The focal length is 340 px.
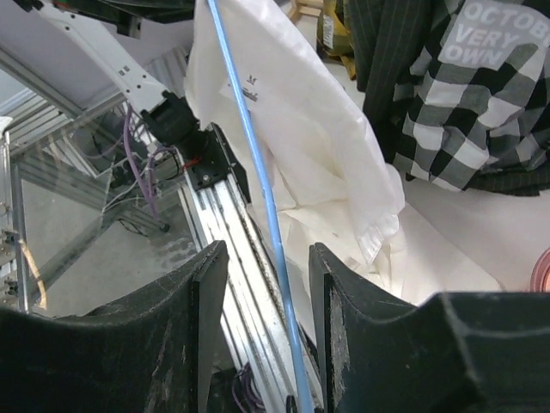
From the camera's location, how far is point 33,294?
0.697 meters

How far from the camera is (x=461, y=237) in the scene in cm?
50.1

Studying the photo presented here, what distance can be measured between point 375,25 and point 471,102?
0.466ft

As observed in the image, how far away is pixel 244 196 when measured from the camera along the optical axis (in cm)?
62.1

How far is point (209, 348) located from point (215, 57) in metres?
0.208

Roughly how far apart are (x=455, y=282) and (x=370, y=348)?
48.7 cm

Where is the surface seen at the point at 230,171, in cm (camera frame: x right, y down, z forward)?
(-9.7, -6.2, 64.8)

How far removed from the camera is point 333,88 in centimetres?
24.9

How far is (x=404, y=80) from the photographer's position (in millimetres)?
432

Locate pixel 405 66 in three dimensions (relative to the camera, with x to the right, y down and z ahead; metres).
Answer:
(0.150, -0.167, 0.407)

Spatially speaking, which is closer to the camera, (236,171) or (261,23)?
(261,23)

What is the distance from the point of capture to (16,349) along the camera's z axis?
0.037 m

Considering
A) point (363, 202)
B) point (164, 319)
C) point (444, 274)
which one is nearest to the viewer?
point (164, 319)

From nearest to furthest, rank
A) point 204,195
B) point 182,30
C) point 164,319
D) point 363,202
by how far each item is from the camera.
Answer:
1. point 164,319
2. point 363,202
3. point 204,195
4. point 182,30

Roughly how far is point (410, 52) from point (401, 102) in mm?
98

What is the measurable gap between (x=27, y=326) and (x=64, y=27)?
1.871ft

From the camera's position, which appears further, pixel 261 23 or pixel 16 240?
pixel 16 240

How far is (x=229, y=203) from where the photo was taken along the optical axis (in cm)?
62.3

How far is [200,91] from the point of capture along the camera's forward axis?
278 millimetres

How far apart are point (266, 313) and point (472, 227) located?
340 mm

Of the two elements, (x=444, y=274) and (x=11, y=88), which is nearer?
(x=444, y=274)

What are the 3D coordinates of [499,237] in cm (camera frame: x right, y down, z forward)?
(31.8, 4.8, 48.8)

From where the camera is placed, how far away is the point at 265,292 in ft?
1.794
